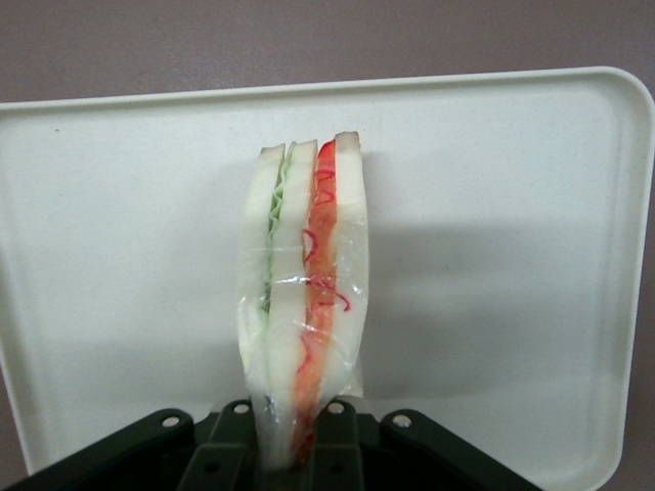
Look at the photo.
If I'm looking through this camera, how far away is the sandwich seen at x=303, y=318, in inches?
5.1 inches
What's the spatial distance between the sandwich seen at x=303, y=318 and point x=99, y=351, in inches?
7.2 inches
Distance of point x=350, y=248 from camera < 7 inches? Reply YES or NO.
YES
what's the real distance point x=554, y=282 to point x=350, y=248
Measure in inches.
6.3 inches
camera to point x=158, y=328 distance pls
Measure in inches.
9.6 inches
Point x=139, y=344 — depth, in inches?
9.6 inches
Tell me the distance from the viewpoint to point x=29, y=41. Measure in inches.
8.3 inches
